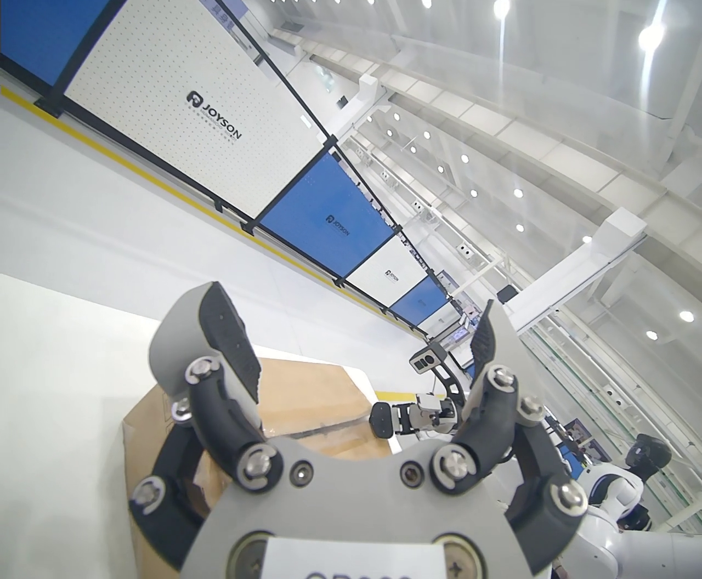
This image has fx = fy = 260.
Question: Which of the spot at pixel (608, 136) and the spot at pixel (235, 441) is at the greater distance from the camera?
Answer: the spot at pixel (608, 136)

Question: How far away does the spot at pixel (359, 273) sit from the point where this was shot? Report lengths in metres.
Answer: about 3.61 meters

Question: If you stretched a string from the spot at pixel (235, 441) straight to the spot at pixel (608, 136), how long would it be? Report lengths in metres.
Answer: about 6.57 meters

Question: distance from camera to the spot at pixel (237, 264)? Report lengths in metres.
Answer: about 2.00 meters

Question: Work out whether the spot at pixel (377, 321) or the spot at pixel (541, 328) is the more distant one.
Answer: the spot at pixel (541, 328)

